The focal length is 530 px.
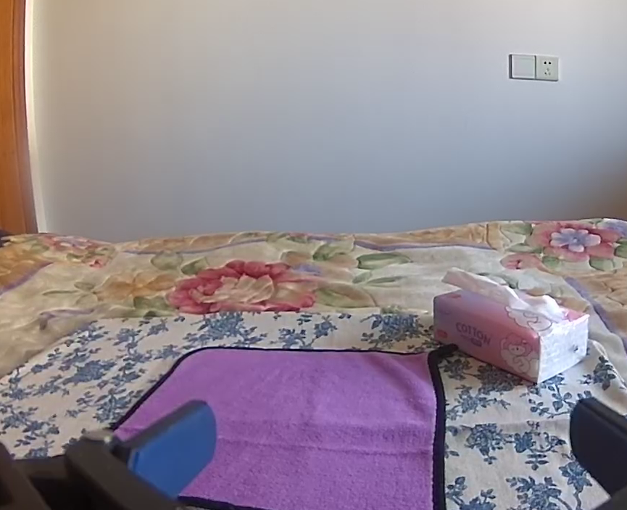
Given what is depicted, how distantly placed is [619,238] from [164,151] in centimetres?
159.8

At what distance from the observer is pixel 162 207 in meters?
2.03

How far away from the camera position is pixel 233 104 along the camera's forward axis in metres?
1.88

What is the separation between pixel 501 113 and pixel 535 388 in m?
1.45

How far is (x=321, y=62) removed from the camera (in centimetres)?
179.3

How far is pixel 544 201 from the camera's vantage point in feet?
5.84

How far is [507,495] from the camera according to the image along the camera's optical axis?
343 mm

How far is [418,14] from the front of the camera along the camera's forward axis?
5.558 ft

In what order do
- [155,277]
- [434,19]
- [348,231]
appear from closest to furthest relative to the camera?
[155,277], [434,19], [348,231]

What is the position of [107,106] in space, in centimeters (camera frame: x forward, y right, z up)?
(195.9, -82.5, 58.1)

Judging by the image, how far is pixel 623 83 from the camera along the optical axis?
161.2cm

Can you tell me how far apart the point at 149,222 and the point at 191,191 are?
226 mm

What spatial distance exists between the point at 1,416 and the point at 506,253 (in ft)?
2.92

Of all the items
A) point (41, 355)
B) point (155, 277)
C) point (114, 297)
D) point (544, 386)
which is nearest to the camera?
point (544, 386)

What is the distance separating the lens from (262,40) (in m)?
1.80

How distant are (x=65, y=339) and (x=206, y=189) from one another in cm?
133.9

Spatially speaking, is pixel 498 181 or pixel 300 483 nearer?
pixel 300 483

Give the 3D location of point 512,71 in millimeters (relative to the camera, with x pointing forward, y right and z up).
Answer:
(1687, 666, 642)

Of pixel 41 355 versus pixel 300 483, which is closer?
pixel 300 483

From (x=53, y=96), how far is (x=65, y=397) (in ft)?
6.09

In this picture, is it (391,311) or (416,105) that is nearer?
(391,311)

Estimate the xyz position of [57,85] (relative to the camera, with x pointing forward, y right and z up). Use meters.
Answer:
(1.969, -1.077, 0.692)

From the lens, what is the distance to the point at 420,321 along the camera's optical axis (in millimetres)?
677
